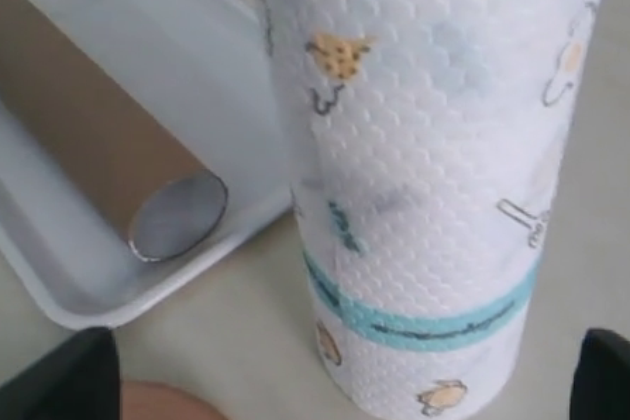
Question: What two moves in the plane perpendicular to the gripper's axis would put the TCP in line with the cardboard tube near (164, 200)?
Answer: It's 8.2 centimeters to the left and 3.9 centimeters down in the gripper's frame.

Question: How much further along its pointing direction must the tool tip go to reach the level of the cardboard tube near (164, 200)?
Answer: 18.8 centimeters or so.

